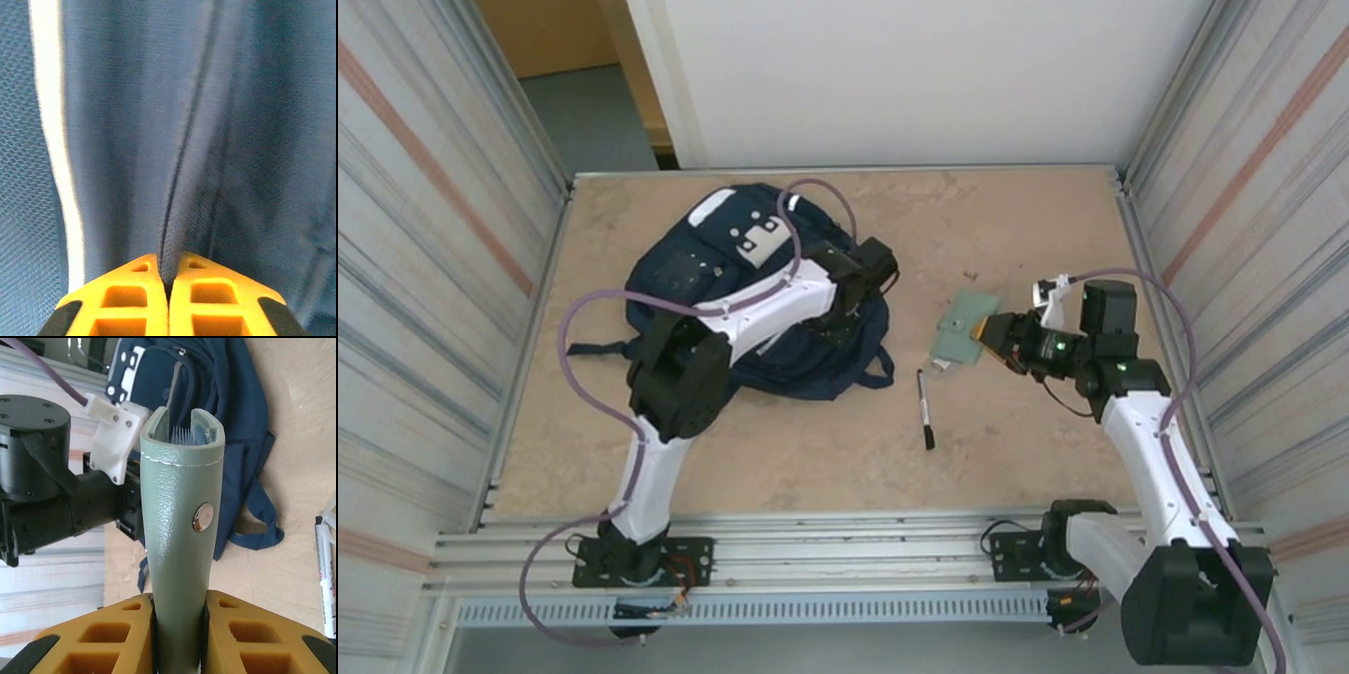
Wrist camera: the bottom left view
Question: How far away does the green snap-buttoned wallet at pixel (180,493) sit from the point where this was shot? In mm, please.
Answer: 57 mm

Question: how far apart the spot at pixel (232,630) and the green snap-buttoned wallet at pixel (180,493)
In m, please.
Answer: 0.040 m

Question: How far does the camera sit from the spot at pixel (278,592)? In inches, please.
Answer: 10.9 in

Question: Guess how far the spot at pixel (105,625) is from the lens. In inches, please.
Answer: 2.8 in

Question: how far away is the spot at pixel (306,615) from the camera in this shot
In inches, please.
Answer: 9.8 in

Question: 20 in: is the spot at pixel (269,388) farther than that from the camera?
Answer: no

